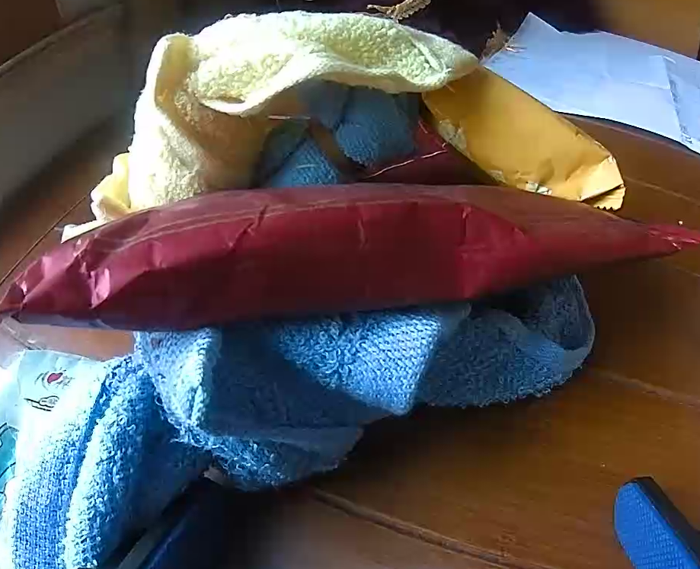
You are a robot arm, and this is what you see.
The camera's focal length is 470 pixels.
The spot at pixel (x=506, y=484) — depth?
Approx. 4.2 inches.
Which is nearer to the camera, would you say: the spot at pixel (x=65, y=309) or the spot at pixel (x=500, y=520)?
The spot at pixel (x=65, y=309).
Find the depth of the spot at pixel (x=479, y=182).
Approx. 5.5 inches.
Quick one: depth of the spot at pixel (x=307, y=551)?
Approx. 4.0 inches.
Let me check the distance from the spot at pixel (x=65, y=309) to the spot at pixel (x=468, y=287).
Approx. 3.0 inches.
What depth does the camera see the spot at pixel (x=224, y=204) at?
Approx. 3.5 inches.
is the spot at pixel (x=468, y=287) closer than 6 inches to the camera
Yes.
